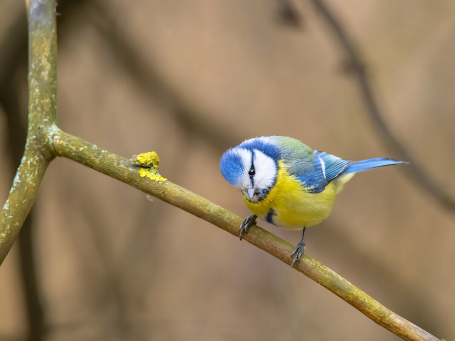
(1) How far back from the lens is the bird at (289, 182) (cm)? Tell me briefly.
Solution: The camera is separated from the bird at (289, 182) by 28.2 cm.
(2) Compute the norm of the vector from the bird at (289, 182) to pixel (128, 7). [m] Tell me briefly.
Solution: From the bird at (289, 182) to pixel (128, 7) it is 0.228 m.
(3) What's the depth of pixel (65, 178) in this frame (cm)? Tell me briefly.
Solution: Relative to the camera, pixel (65, 178) sits at a depth of 42.1 cm.
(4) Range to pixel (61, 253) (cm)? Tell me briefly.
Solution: The camera is separated from pixel (61, 253) by 42.2 cm.
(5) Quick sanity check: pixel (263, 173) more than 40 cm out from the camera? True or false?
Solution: False
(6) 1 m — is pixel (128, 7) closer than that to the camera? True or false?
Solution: True
